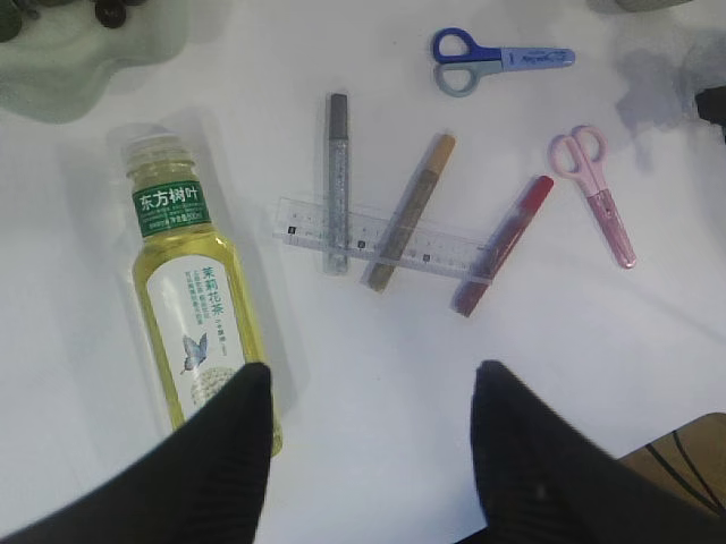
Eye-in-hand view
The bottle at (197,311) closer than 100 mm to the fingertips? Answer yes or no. no
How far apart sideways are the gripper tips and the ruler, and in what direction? Roughly 53 mm to the right.
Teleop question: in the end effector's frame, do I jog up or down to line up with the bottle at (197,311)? To aim directly at the bottle at (197,311), the end effector must shift, in its own frame, down.
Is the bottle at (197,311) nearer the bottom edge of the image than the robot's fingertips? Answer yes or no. No.
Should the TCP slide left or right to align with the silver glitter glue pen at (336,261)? For the silver glitter glue pen, it's left.
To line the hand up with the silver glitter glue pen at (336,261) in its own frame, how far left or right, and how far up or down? You'd move 24 mm to the left and 76 mm down.
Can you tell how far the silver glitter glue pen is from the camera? It's about 401 mm away.
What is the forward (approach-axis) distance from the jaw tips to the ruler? Close to 286 mm.
